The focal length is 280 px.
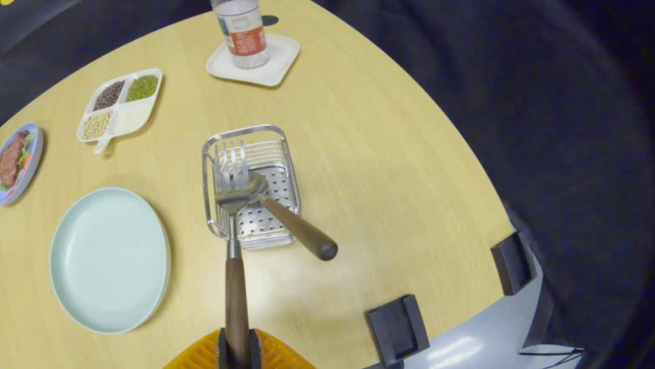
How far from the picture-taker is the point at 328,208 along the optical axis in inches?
12.03

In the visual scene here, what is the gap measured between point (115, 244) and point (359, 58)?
1.624 feet

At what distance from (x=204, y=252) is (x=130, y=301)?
0.117 m

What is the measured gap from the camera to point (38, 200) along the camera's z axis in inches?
10.43

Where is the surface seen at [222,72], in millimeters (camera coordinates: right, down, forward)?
(-154, -213, 387)

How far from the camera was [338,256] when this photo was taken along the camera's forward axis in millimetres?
282

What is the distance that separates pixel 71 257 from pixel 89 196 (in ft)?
0.341

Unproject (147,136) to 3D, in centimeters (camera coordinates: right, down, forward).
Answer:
(-25.4, -8.9, 33.3)

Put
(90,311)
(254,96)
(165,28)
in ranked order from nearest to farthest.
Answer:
(90,311) < (254,96) < (165,28)

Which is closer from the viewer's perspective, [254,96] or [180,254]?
[180,254]

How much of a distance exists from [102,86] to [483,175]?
2.205ft

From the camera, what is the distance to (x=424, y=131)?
0.371 metres

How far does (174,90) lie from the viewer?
1.236 feet

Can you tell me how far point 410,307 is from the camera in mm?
244

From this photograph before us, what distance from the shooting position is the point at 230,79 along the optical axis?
0.391 metres

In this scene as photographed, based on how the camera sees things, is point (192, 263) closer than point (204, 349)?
No

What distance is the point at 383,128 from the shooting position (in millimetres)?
365

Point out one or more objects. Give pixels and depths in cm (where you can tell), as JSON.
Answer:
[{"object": "metal fork", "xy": [233, 179]}, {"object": "pale blue-green plate", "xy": [110, 259], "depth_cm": 24.3}, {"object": "white coaster", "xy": [276, 64], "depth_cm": 39.7}, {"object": "spoon", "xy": [297, 226], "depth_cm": 15.8}, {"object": "water bottle", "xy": [239, 13]}, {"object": "wire cutlery holder", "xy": [278, 145]}]
